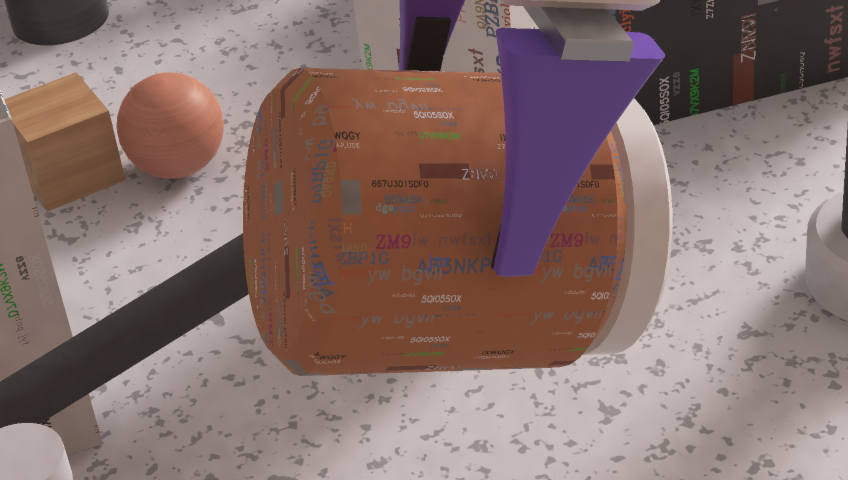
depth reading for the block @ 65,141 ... 98.0 cm
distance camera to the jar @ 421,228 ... 50.4 cm
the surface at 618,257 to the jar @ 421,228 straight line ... 6.1 cm
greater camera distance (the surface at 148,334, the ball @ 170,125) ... the ball @ 170,125
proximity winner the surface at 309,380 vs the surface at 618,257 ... the surface at 618,257
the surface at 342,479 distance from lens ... 82.4 cm
